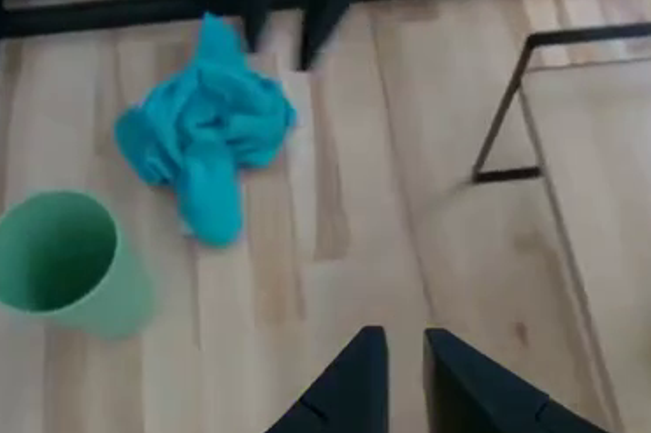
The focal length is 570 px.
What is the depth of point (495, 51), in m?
0.574
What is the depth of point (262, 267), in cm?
48.5
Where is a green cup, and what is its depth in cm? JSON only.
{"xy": [64, 270], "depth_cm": 41.7}
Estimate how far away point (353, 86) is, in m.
0.555
